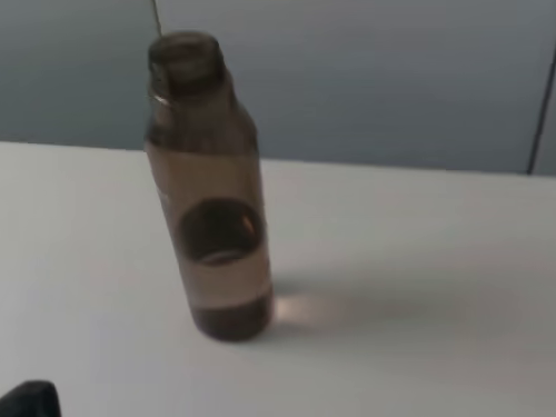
depth to the smoky grey-brown bottle (mm): 396
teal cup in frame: No.
